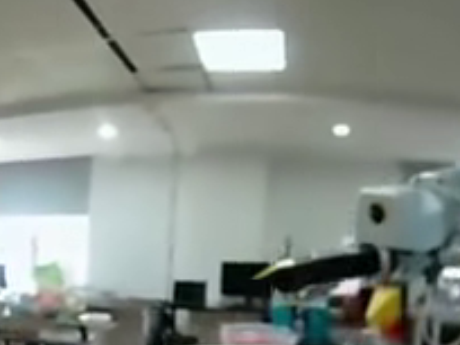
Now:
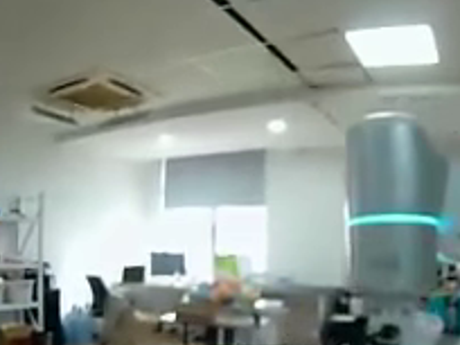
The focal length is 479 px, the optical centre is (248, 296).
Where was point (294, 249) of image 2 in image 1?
[115, 260]
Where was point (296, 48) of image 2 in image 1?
[139, 47]
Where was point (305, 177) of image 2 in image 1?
[131, 185]
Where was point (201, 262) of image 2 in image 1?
[22, 274]
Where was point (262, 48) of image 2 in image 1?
[104, 45]
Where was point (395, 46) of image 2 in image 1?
[243, 50]
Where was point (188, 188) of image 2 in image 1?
[11, 195]
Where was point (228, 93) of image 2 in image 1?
[62, 93]
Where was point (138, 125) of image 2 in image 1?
out of view
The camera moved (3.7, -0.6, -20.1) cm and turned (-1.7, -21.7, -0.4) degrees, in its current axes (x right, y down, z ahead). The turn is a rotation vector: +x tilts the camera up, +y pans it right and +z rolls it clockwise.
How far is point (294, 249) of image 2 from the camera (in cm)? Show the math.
In image 1: (115, 260)
Lens distortion: small
Corrected for the turn = (115, 260) rotated by (1.7, 21.7, 0.4) degrees = (300, 247)
Shift in x = 300 − 294 = 6 px, too small to triangulate
Estimated depth ≈ 504.1 cm
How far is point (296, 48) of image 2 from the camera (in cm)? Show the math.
In image 1: (139, 47)
Lens distortion: too large to triangulate
Estimated depth ≈ 322.7 cm
